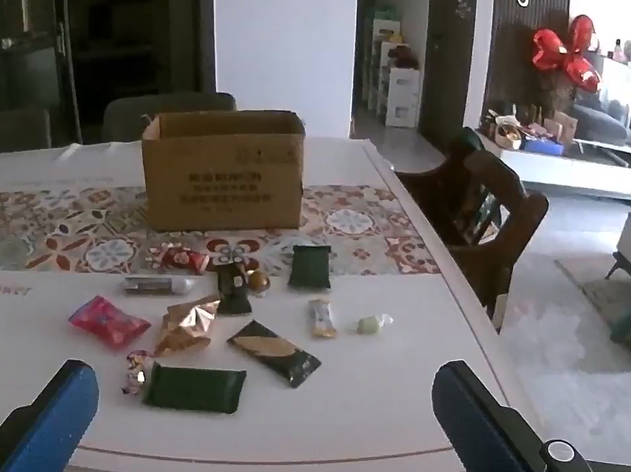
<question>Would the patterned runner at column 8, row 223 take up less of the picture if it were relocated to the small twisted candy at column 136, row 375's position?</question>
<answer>No</answer>
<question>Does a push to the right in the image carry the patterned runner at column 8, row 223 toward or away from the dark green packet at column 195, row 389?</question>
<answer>Toward</answer>
